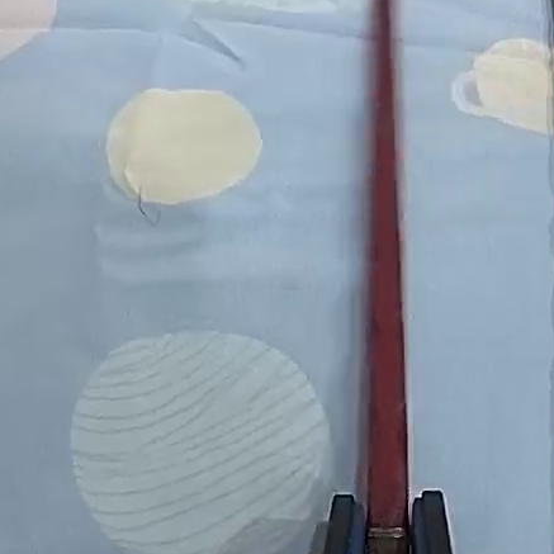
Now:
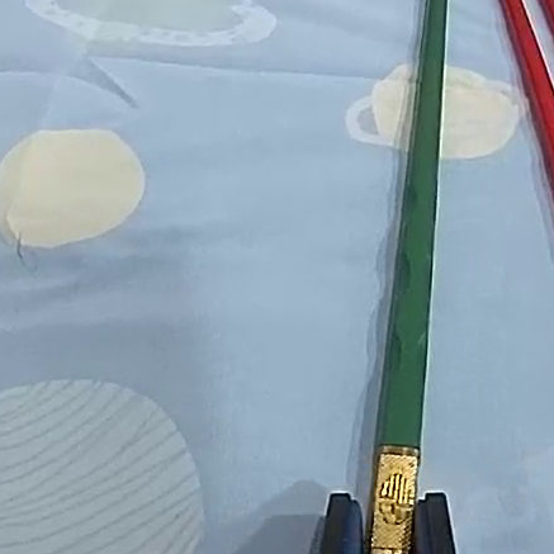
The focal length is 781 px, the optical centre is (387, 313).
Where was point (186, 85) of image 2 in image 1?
[294, 50]
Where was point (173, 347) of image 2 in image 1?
[298, 303]
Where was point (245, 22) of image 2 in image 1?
out of view
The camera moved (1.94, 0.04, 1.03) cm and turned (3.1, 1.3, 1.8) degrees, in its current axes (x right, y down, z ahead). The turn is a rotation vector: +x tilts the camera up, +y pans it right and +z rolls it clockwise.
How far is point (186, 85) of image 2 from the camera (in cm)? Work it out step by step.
In image 1: (294, 50)
Lens distortion: too large to triangulate
Estimated depth ≈ 18.0 cm
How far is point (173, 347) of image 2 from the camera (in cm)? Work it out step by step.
In image 1: (298, 303)
Lens distortion: too large to triangulate
Estimated depth ≈ 14.3 cm
